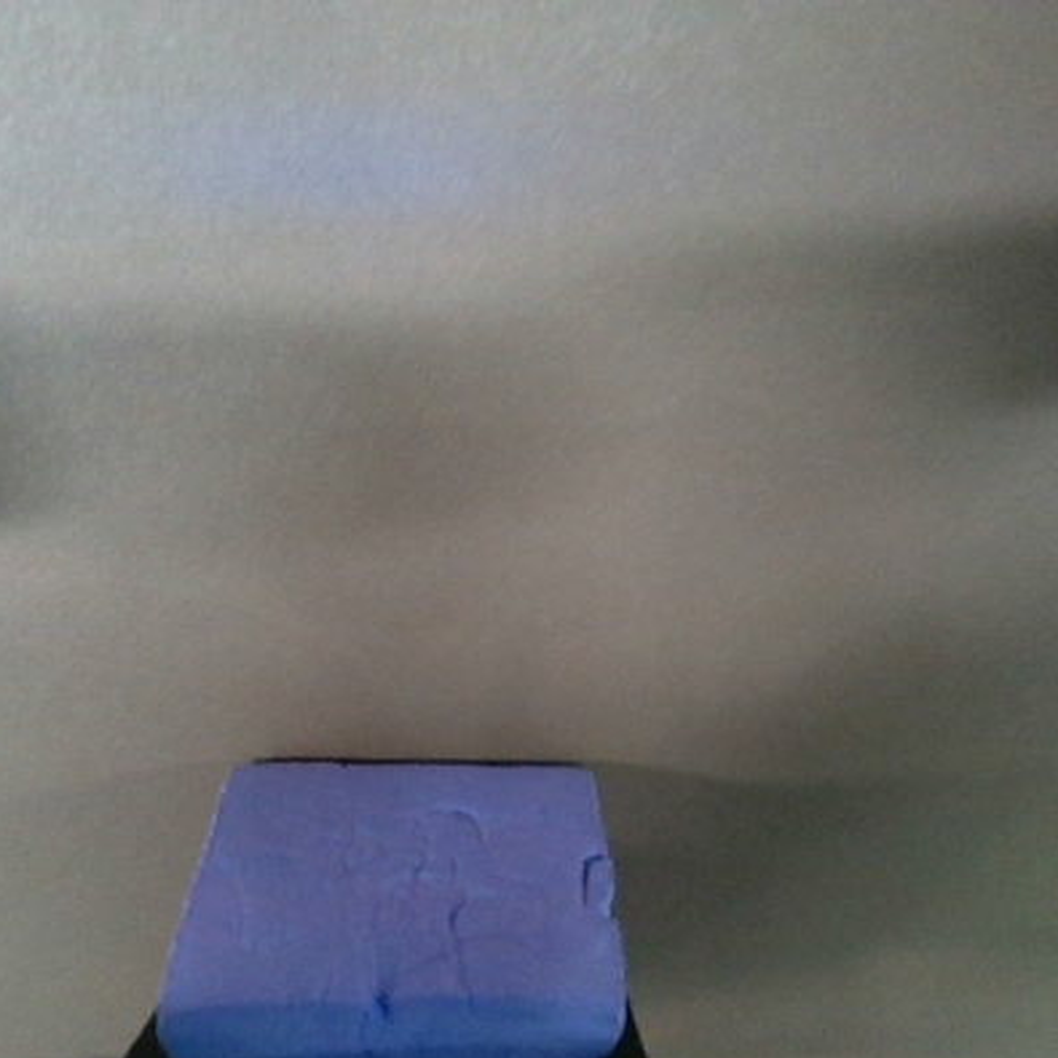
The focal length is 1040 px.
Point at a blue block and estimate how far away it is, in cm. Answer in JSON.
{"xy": [395, 992], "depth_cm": 12.9}
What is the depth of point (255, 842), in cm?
15.3
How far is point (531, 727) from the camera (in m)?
0.170
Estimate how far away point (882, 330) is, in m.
0.143
